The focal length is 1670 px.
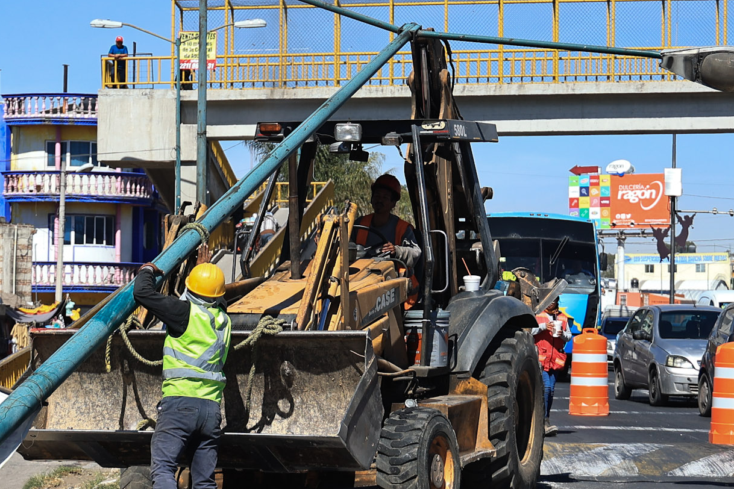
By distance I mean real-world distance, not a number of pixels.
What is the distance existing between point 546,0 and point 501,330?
22.4 meters

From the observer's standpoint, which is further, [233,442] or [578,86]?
[578,86]

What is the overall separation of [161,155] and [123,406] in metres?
26.8

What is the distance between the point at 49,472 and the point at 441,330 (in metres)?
6.33

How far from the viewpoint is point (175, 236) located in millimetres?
10855

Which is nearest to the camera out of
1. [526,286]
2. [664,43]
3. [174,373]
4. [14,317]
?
[174,373]

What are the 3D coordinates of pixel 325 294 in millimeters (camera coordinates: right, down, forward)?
(-274, 325, 10838)

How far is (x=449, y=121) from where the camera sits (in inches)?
507

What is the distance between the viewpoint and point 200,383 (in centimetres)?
952

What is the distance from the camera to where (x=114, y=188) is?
66888mm

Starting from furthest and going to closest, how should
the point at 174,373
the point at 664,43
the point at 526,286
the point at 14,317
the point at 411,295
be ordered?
the point at 14,317 → the point at 664,43 → the point at 526,286 → the point at 411,295 → the point at 174,373

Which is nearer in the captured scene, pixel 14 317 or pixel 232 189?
pixel 232 189

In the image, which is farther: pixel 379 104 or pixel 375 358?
pixel 379 104

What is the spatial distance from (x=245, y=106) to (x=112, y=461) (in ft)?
84.1

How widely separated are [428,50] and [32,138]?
58067mm

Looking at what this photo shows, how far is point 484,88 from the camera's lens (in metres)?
35.7

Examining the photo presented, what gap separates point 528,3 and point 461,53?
1984 mm

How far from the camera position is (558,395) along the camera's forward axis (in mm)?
30732

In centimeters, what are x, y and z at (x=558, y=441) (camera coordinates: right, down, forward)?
(204, 211, 1801)

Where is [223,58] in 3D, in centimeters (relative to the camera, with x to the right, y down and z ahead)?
(-306, -397, 3547)

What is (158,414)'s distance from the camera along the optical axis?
9.56 m

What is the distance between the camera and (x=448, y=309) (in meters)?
12.7

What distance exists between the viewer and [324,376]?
33.2ft
